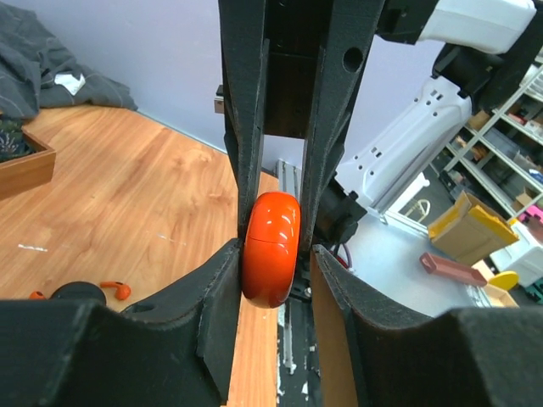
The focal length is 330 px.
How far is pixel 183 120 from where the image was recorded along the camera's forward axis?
0.75 meters

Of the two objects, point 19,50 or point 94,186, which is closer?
point 94,186

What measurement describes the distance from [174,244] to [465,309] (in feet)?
1.46

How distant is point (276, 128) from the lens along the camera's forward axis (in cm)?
19.4

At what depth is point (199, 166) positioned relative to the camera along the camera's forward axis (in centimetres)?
62.0

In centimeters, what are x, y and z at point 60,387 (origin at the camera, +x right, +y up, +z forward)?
(-2.1, -1.8, 3.2)

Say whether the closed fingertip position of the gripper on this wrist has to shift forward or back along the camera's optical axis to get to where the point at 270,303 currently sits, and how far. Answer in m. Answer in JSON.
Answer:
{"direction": "back", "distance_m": 0.022}

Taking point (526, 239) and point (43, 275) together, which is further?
point (526, 239)

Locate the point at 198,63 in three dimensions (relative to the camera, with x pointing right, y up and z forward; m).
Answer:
(-0.161, 0.297, 0.682)

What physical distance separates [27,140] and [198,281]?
424mm

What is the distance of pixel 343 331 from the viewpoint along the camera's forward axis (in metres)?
0.07

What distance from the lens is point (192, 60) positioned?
26.74 inches

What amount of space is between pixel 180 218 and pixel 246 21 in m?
0.39

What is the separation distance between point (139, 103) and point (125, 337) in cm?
77.8

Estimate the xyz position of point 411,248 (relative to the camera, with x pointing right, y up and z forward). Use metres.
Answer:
(0.332, -0.102, 0.812)

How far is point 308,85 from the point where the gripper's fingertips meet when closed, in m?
0.09

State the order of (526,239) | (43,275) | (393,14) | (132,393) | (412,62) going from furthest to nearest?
(526,239) → (412,62) → (43,275) → (393,14) → (132,393)

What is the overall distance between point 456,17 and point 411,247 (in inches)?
23.71

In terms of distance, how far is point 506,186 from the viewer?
4.32m

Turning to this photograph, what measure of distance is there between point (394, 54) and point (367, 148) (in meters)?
0.32

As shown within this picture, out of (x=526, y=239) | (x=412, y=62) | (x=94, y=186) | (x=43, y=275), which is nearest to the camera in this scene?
(x=43, y=275)

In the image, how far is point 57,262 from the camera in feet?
1.15

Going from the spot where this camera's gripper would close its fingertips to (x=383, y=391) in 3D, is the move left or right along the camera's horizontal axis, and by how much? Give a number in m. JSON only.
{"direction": "right", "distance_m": 0.018}

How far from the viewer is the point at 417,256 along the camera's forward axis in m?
0.79

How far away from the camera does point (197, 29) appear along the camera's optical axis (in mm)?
646

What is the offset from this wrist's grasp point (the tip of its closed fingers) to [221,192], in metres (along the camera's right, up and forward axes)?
(-0.097, 0.043, 0.443)

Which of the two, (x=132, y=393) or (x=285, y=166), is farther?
(x=285, y=166)
